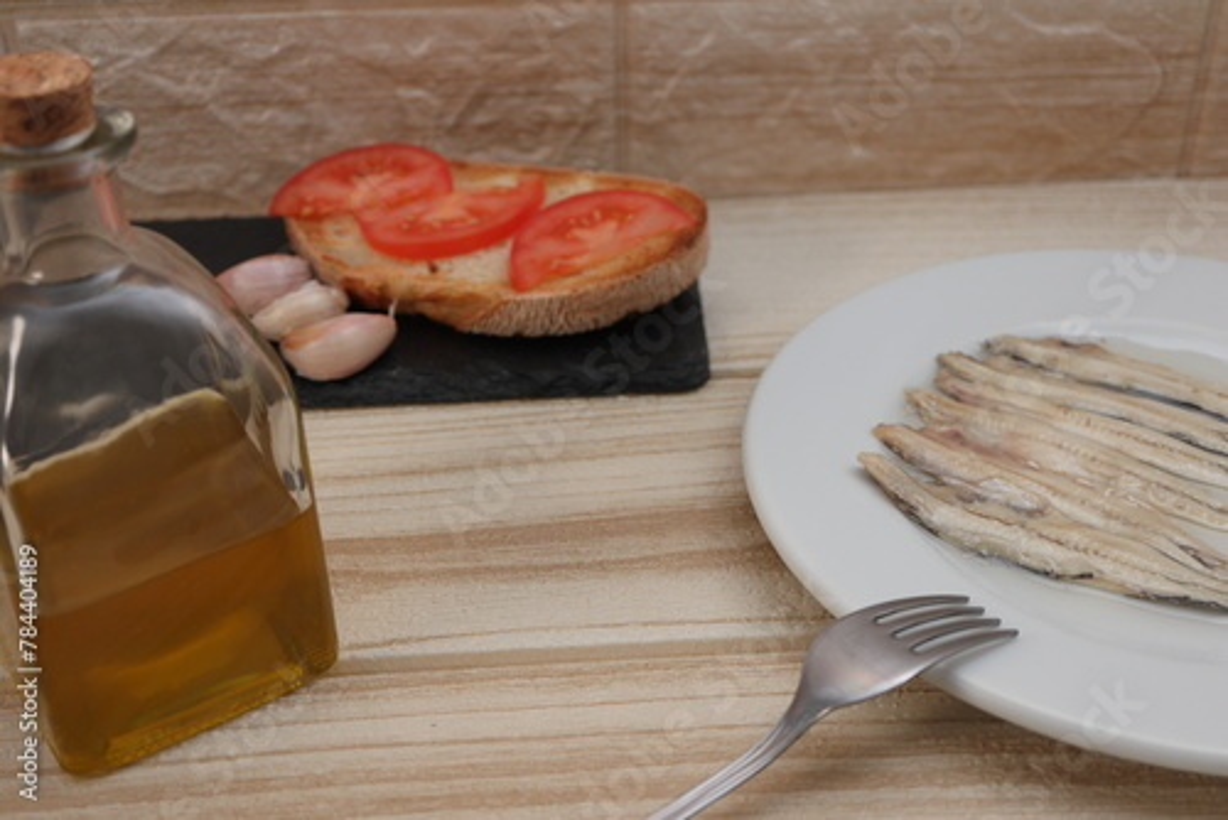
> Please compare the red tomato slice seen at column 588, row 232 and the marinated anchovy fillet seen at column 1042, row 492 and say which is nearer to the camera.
marinated anchovy fillet
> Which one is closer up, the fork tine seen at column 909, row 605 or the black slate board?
fork tine
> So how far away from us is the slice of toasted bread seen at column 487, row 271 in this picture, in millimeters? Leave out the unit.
659
